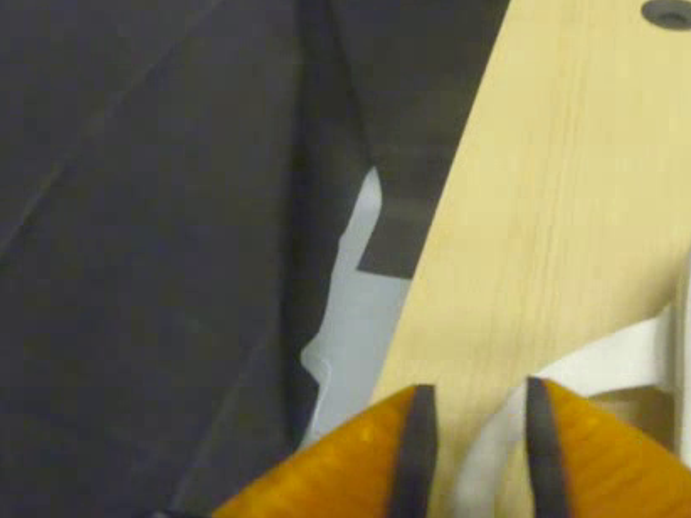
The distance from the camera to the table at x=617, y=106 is 13.7 in.
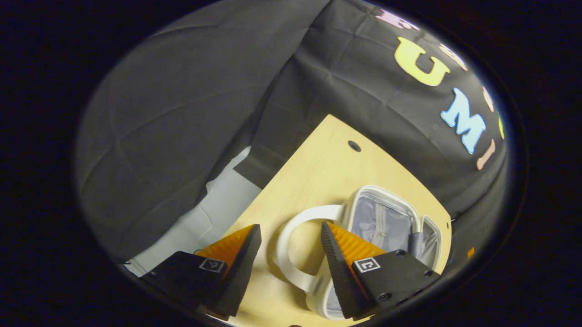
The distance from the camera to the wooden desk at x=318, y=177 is 13.1 in.
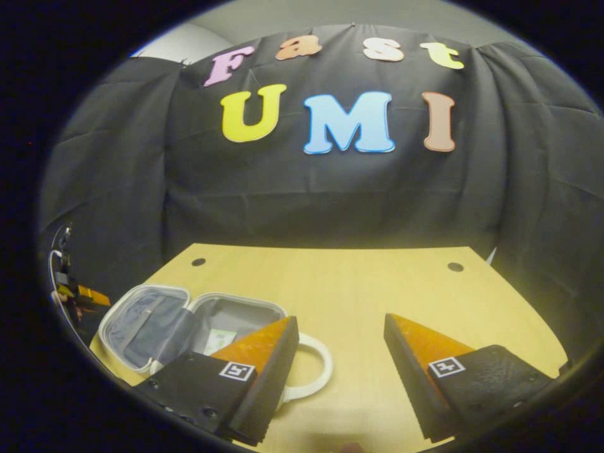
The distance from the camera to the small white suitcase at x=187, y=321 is 11.6 in.
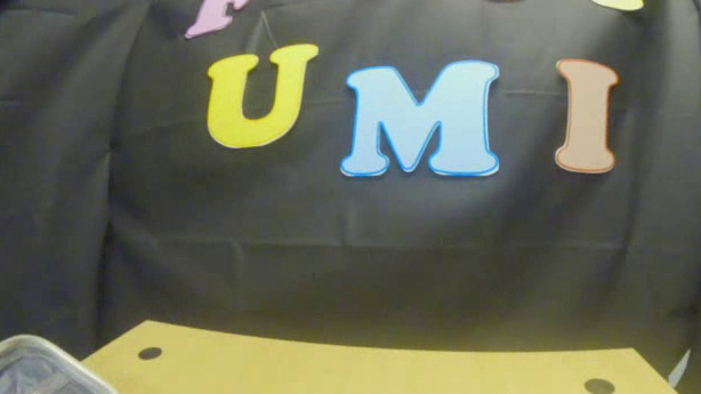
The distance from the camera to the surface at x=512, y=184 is 27.0 in.
